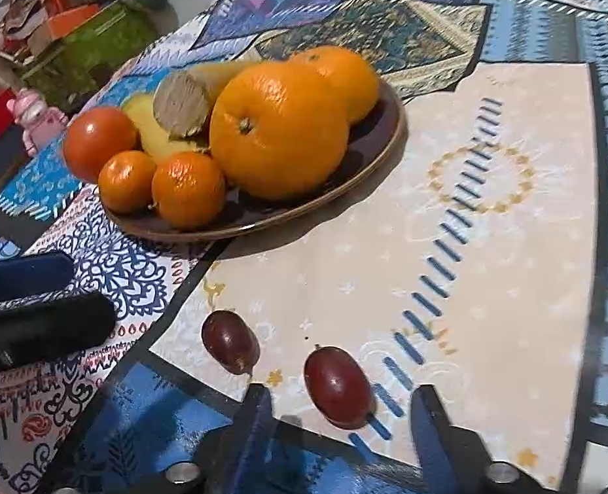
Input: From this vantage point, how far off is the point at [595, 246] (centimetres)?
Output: 13.4 cm.
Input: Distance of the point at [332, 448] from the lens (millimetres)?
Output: 119 mm.
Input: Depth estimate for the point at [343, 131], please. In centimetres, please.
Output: 18.0 cm.
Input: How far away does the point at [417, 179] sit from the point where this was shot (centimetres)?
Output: 19.6 cm.
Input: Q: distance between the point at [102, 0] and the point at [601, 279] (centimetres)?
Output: 178.4 cm.
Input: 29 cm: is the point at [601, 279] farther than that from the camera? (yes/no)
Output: No.
